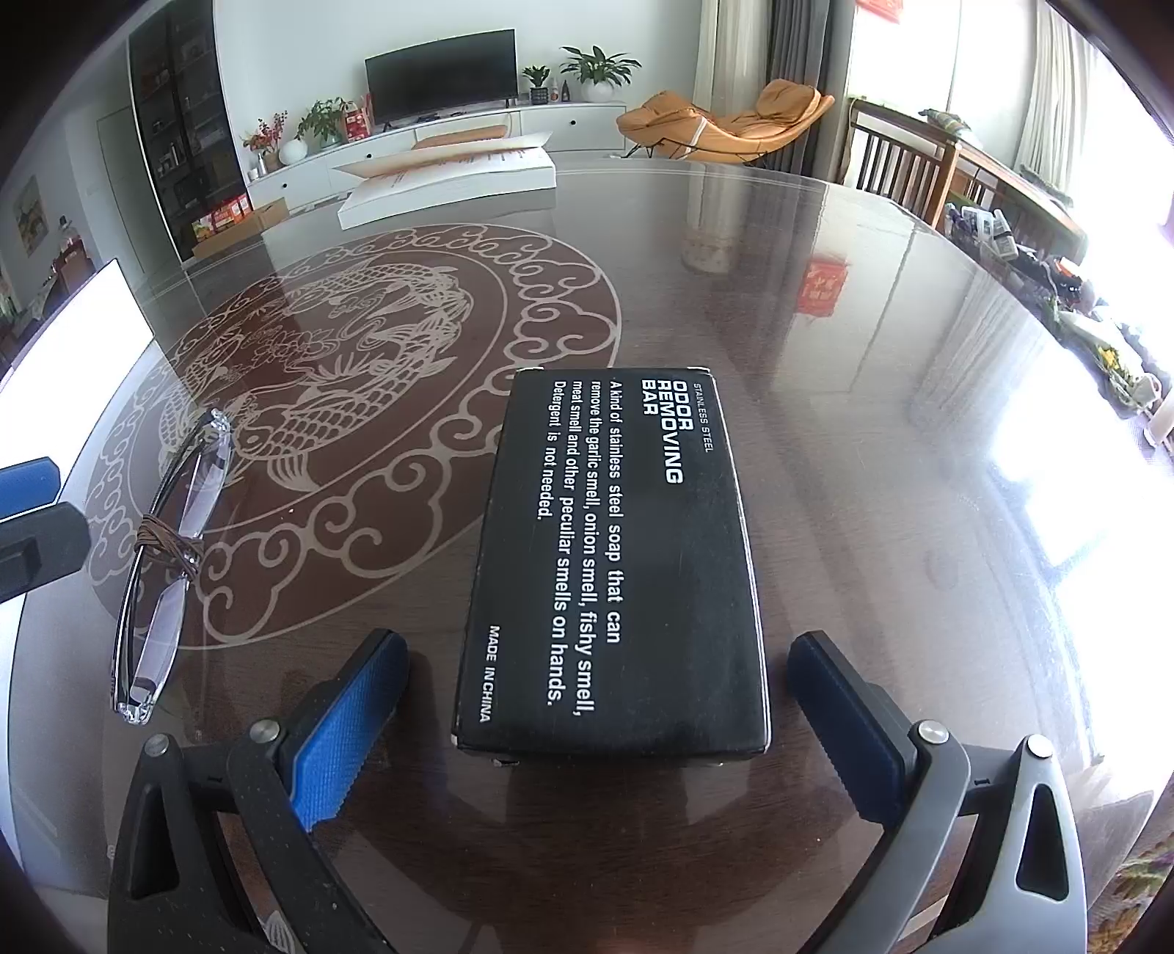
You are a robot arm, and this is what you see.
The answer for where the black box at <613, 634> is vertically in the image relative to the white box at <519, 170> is down.
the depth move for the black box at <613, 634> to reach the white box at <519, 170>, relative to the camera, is farther
